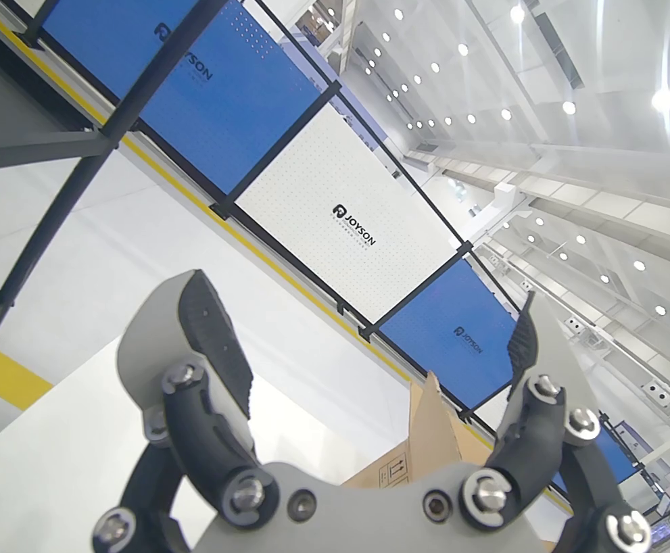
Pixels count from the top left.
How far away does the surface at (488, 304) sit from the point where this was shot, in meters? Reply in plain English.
Seen from the camera, the surface at (488, 304) lies at a depth of 2.66 meters.
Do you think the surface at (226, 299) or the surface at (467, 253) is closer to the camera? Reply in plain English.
Looking at the surface at (226, 299) and the surface at (467, 253), the camera sits closer to the surface at (226, 299).
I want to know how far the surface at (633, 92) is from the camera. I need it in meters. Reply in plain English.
The surface at (633, 92) lies at roughly 5.92 meters from the camera.
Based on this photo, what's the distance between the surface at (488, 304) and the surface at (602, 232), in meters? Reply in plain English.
The actual distance between the surface at (488, 304) and the surface at (602, 232) is close to 8.27 meters.
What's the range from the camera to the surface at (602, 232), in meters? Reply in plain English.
The surface at (602, 232) appears at a camera distance of 8.08 meters.
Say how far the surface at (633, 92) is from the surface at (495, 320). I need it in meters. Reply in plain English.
From the surface at (633, 92) to the surface at (495, 320) it is 7.32 meters.
